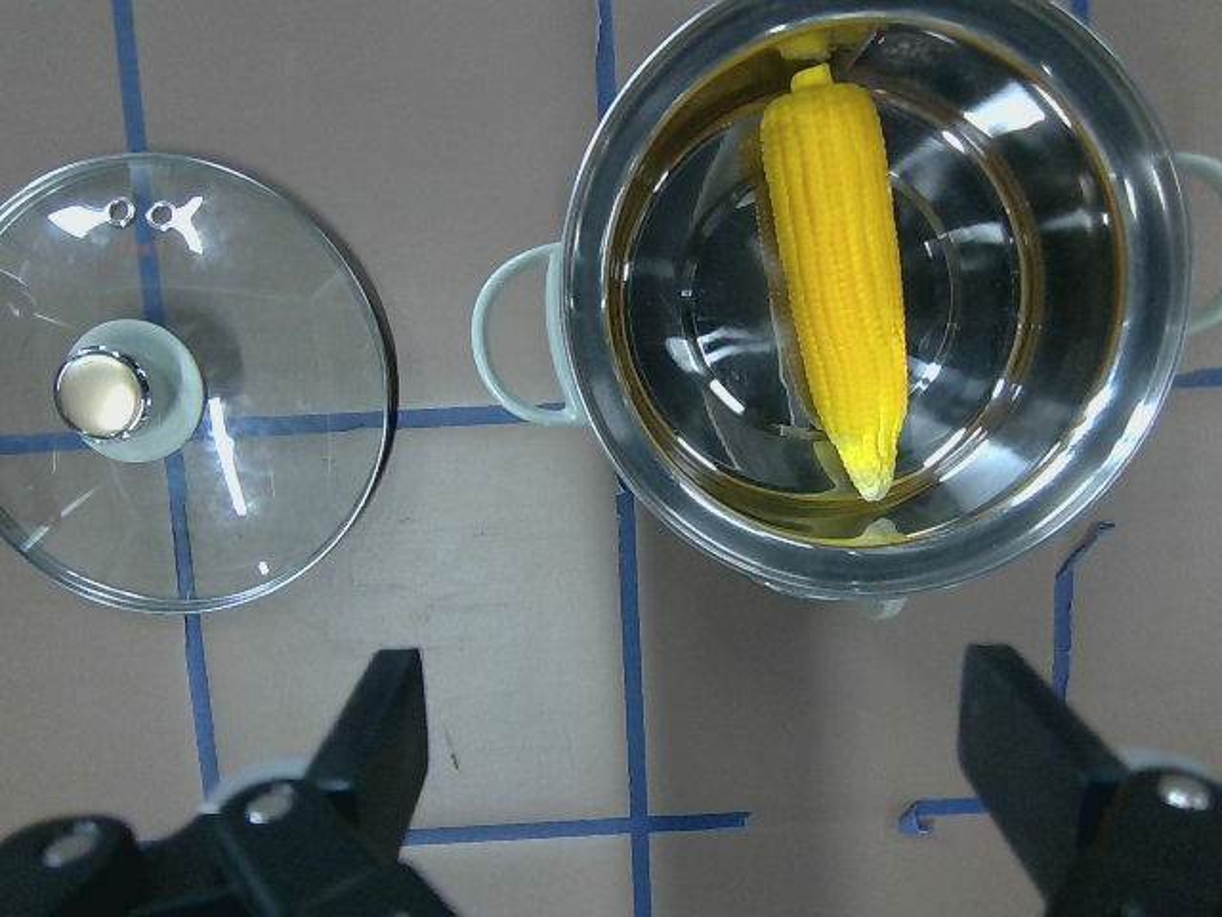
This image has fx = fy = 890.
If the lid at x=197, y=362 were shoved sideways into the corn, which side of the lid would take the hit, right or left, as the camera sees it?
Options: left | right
right
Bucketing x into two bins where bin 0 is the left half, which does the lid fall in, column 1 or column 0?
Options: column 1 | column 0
column 0
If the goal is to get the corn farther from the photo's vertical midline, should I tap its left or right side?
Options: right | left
left
